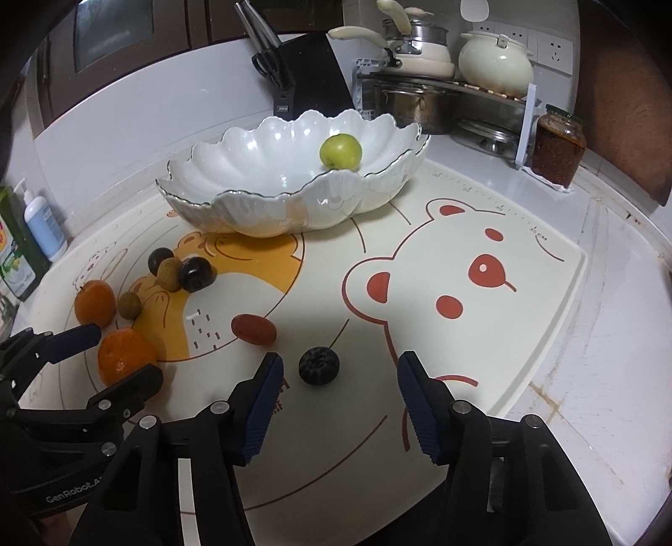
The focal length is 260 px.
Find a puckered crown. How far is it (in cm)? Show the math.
Location: (318, 364)
Opposite edges: (298, 366), (339, 366)
Size in pixels = 339 − 298 = 41 px
Real size ≈ 2.1 cm
Distance from the camera = focal length × real size / size in pixels = 260 × 2.1 / 41 = 13.3 cm
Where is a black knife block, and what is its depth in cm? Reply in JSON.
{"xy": [311, 71], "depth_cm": 34.3}
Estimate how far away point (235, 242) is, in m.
0.22
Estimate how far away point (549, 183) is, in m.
0.31
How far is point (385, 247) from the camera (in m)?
0.21
